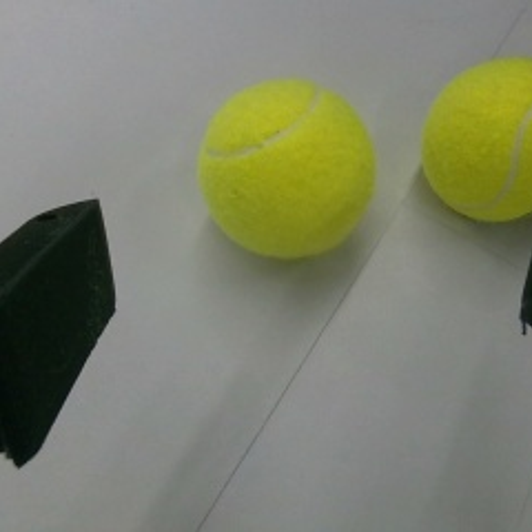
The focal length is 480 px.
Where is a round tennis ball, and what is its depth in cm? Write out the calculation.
Position in the image: (508, 125)
Edge pixels: (506, 58), (506, 220)
Size in the image = 220 - 58 = 162 px
Physical size ≈ 6.3 cm
Distance = focal length * physical size / size in the image = 480 * 6.3 / 162 = 18.7 cm
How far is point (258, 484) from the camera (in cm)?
16.2
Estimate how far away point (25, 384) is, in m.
0.07
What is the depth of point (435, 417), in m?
0.18
